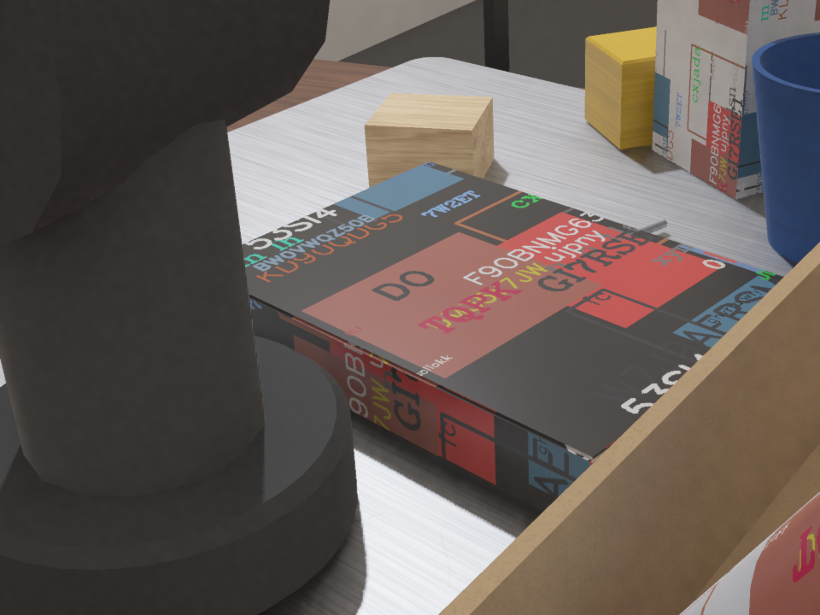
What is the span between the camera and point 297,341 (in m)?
0.457

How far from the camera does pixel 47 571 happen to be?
0.338 m

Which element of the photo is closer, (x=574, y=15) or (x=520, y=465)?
(x=520, y=465)

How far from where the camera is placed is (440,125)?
1.956 ft

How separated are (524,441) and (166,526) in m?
0.110

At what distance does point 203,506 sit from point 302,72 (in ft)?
0.400

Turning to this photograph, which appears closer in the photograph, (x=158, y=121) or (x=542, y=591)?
(x=542, y=591)

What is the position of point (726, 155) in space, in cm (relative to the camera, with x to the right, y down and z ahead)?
(14.2, -6.8, 58.1)

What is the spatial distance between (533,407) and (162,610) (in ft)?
0.412

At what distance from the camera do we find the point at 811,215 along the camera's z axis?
510 mm

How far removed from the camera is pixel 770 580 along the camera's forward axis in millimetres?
206

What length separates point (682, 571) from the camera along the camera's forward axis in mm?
340

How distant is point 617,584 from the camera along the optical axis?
0.305 m

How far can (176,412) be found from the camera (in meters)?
0.347

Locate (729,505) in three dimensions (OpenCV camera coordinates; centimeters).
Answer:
(8.8, 5.4, 35.7)

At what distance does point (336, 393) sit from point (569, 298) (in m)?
0.102

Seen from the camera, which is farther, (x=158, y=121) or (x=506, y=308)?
(x=506, y=308)
